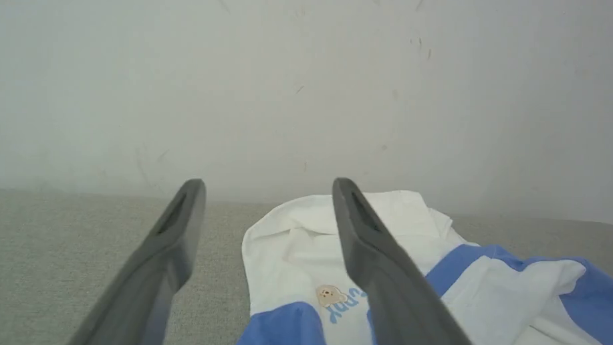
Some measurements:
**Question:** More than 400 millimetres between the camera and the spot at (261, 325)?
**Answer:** No.

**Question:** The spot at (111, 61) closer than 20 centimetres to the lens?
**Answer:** No.

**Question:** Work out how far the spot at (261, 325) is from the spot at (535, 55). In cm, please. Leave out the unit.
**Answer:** 54.6

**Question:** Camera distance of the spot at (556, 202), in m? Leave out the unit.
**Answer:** 0.669

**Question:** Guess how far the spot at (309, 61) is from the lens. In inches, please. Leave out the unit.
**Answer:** 18.1

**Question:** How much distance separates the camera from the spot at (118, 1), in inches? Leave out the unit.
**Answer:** 15.1

